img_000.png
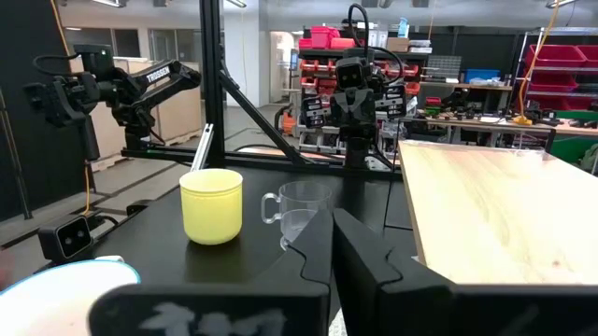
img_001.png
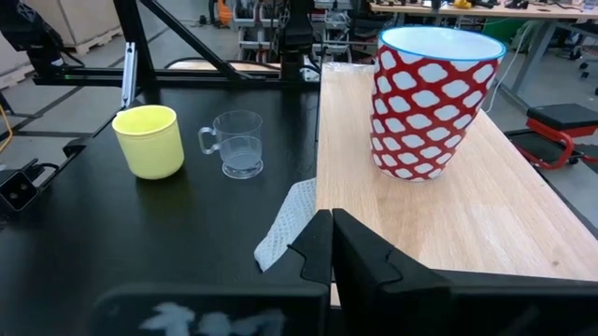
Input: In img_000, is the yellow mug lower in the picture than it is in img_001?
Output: yes
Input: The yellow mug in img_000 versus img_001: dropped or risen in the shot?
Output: dropped
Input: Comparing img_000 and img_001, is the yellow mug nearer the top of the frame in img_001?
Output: yes
